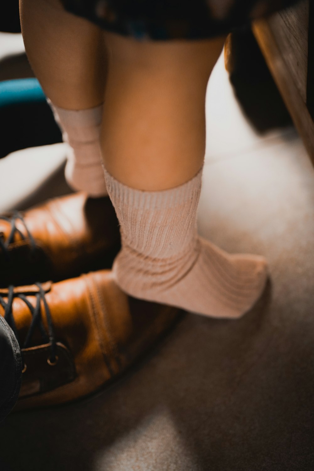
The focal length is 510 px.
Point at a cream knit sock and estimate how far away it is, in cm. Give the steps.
Pixel: (180, 254)
Edge pixels: (105, 176), (247, 309)
Apparent size = √((247 - 105)² + (309 - 176)²) = 195 px
Physical size ≈ 15.5 cm
Depth = focal length × physical size / apparent size = 510 × 15.5 / 195 = 40.5 cm
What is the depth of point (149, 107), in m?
0.286
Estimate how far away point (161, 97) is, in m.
0.283
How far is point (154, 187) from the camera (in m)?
0.312
